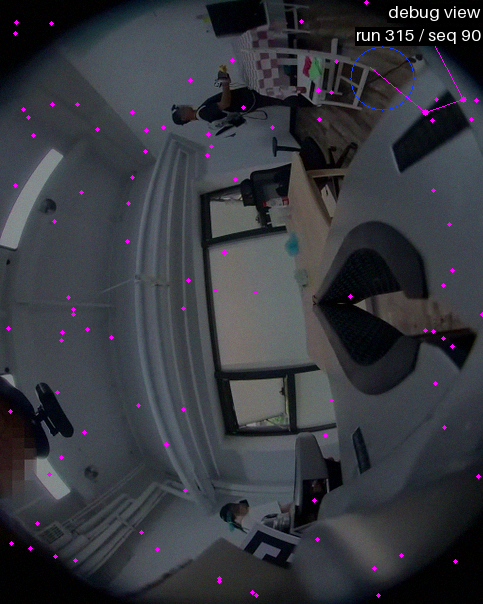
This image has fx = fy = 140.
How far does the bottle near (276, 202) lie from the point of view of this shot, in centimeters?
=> 93
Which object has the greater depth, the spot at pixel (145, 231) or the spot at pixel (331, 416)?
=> spot at pixel (331, 416)
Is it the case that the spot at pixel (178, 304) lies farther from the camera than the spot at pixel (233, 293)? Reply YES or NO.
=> NO
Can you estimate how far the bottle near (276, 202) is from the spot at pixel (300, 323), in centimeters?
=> 123
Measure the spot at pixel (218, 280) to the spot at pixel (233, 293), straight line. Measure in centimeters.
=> 26
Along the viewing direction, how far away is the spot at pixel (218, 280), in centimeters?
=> 177
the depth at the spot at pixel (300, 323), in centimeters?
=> 154
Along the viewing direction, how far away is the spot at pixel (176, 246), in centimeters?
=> 154
